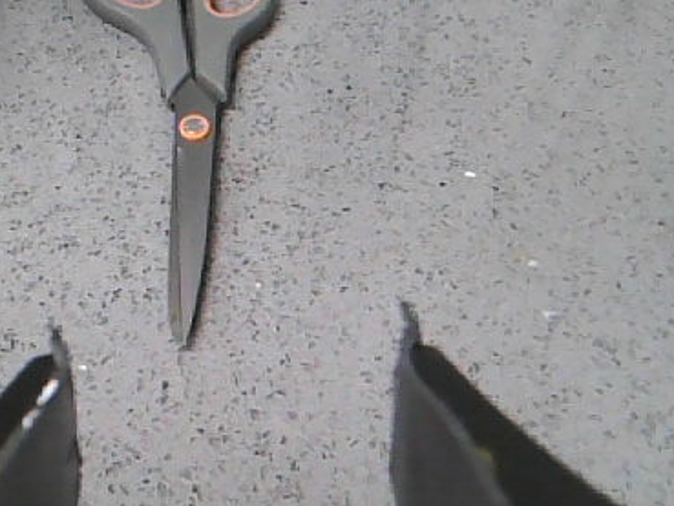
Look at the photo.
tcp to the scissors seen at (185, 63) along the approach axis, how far 0.222 metres
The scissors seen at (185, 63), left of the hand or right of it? left
